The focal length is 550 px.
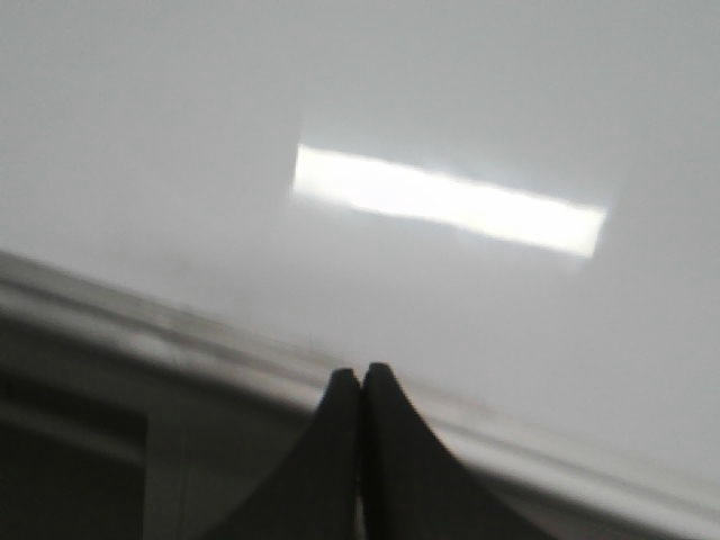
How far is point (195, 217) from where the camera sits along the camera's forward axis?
206 mm

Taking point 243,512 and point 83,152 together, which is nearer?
point 243,512

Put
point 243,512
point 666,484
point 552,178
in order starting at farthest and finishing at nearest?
point 552,178
point 666,484
point 243,512

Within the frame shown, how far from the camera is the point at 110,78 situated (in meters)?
0.216

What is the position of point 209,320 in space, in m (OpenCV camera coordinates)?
(-0.055, 0.022, 0.196)

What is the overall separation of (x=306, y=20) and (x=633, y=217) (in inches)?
6.14

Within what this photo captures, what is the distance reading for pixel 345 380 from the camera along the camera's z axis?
0.106 metres

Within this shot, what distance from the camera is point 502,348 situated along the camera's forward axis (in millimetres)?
204

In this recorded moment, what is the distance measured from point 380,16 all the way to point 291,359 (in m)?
0.147

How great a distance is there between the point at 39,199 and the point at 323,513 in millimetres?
183

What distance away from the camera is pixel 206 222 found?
0.206 m

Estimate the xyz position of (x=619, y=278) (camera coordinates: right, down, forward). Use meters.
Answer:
(0.099, 0.008, 0.215)

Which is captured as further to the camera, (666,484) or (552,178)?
(552,178)

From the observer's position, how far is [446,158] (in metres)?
0.223

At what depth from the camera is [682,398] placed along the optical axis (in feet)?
0.673

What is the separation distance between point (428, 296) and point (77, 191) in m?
0.135

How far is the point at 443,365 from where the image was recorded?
201mm

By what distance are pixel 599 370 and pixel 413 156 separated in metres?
0.107

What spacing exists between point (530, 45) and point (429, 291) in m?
0.118

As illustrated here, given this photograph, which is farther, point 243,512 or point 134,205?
point 134,205

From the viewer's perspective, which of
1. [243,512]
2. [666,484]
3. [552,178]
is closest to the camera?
[243,512]

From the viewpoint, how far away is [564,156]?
22.7 cm

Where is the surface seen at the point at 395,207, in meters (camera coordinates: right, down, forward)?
(0.012, -0.020, 0.216)
